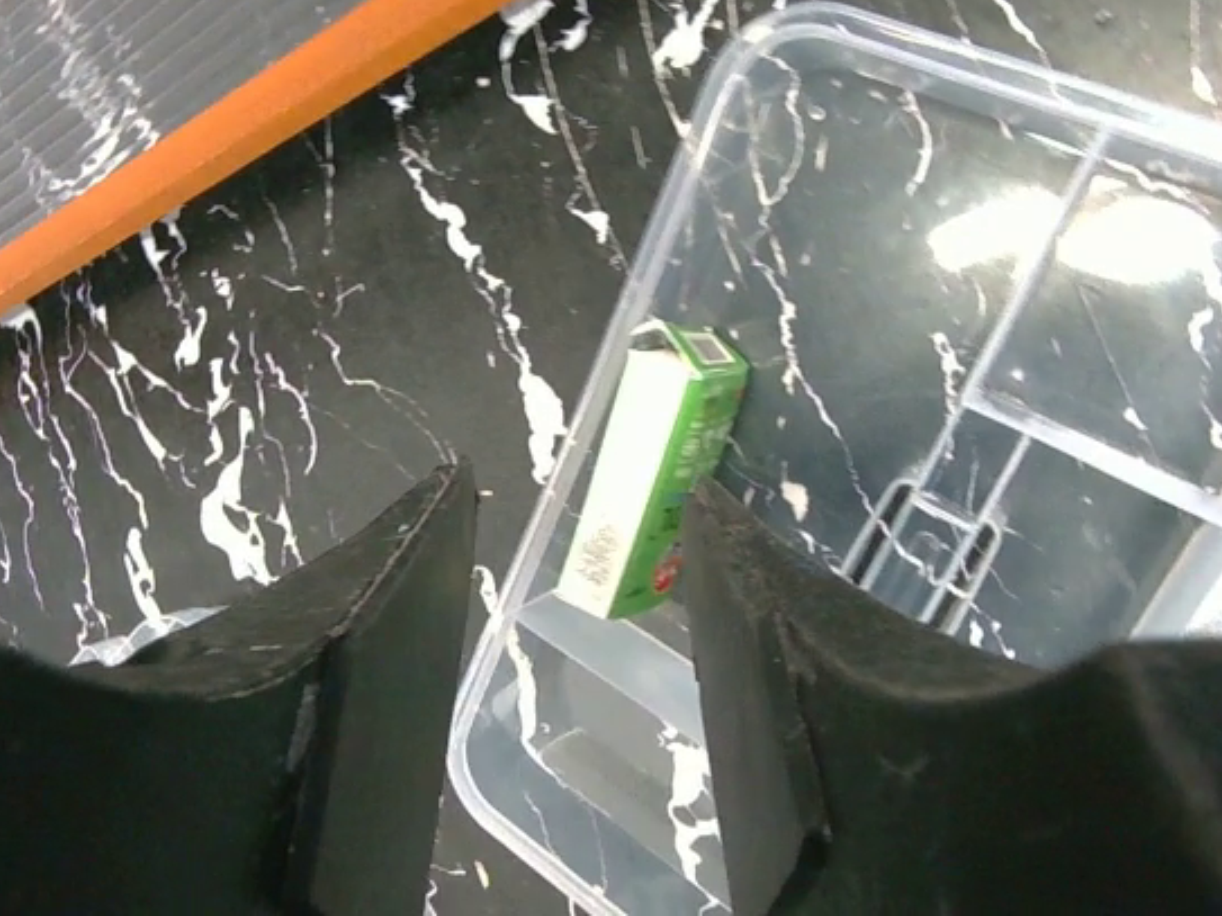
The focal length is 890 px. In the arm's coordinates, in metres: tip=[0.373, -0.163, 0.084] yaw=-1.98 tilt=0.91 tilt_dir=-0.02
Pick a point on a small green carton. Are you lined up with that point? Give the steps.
Small green carton: pixel (683, 381)
Spot straight below the gripper: (653, 467)
Error right in the image ≈ 0.006 m
Error up in the image ≈ 0.018 m
Image right, in the arm's axes = (cos(yaw), sin(yaw)) = (cos(-1.98), sin(-1.98)) = (-0.398, -0.917)
Image up, in the arm's axes = (-sin(yaw), cos(yaw)) = (0.917, -0.398)
Move = error right × image right + error up × image up = 0.006 × (-0.398, -0.917) + 0.018 × (0.917, -0.398) = (0.014, -0.013) m
New position = tip + move = (0.373, -0.163) + (0.014, -0.013) = (0.387, -0.176) m
Distance to move = √(0.014² + (-0.013)²) = 0.019 m
Lined up (within 0.02 m)? 0.019 < 0.02, so yes
